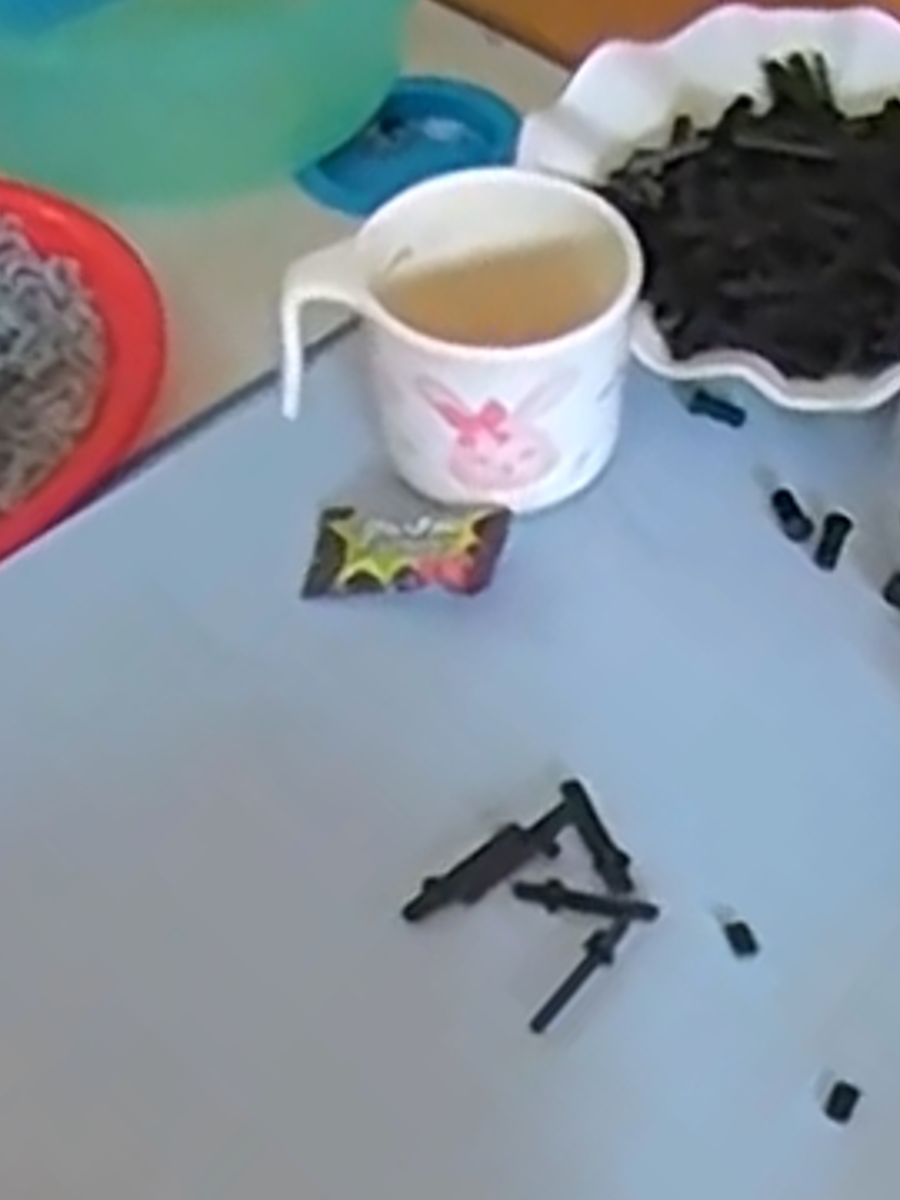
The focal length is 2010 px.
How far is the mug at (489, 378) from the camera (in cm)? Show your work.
Opposite edges: (282, 339), (628, 339)
True size: about 9.7 cm
Apparent size = 628 - 282 = 346 px
Distance = focal length * true size / apparent size = 2010 * 9.7 / 346 = 56.3 cm
